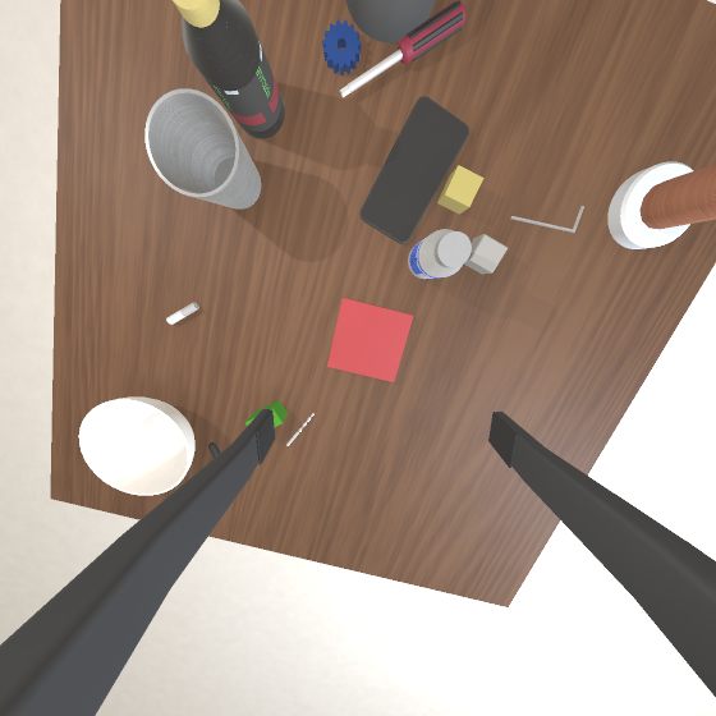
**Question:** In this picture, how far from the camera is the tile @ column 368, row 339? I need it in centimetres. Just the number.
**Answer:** 36.8

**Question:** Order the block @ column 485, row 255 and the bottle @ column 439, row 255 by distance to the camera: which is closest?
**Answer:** bottle

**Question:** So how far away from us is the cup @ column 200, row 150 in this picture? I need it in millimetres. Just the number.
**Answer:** 292

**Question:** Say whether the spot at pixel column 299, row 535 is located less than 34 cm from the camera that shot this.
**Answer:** No

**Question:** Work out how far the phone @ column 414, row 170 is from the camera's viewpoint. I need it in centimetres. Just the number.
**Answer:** 31.9

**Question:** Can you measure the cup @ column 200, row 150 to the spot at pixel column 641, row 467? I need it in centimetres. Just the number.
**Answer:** 187.6

